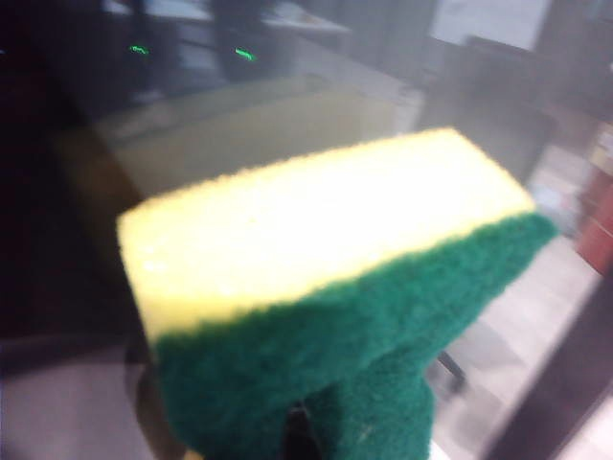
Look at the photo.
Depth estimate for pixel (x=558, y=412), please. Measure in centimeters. approximately 60.3 cm
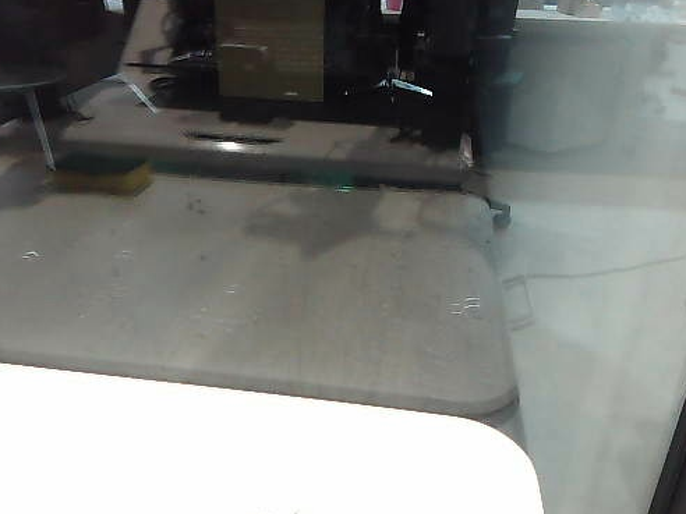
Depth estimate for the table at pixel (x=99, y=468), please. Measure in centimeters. approximately 37.5 cm
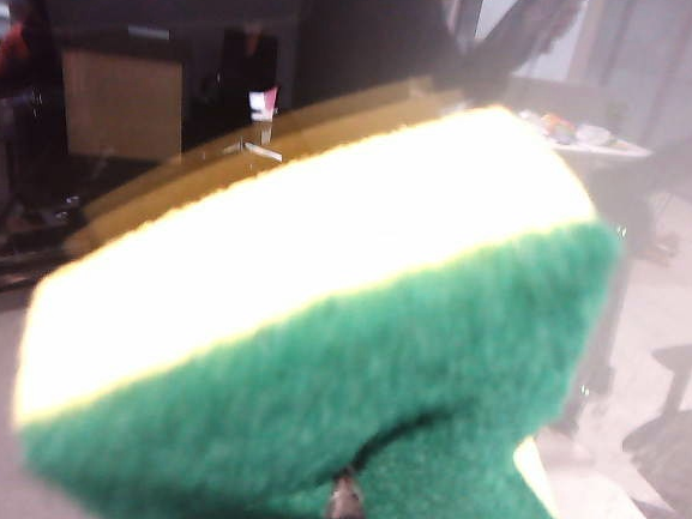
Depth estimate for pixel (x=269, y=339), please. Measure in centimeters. approximately 7.5 cm
